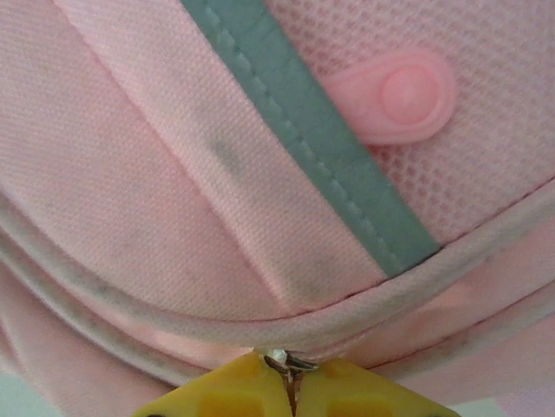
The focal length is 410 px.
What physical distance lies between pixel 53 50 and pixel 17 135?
16 mm

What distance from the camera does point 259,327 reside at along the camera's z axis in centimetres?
7.6

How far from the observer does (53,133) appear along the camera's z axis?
0.072 meters

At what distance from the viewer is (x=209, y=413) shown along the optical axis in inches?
2.67

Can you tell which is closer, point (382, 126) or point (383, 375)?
point (382, 126)

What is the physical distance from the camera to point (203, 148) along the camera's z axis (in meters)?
0.066

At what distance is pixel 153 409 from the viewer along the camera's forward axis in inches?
2.57

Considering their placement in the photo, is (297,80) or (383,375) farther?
(383,375)

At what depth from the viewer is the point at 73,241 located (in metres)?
0.076

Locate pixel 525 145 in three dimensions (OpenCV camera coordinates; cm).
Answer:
(4.0, -1.0, 6.4)

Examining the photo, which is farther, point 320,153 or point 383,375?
point 383,375

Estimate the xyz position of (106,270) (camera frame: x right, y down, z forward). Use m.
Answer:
(-0.032, 0.012, 0.077)

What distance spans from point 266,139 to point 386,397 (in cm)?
4.8

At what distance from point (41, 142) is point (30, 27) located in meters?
0.018

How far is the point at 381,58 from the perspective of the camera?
61 mm

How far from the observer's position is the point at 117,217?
0.245ft

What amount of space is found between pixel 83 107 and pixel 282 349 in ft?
0.182

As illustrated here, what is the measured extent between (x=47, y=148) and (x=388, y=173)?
59 millimetres

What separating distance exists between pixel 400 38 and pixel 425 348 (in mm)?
62

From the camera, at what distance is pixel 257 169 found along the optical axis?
0.066 m

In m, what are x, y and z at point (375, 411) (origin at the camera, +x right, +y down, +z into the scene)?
(0.017, 0.035, 0.068)
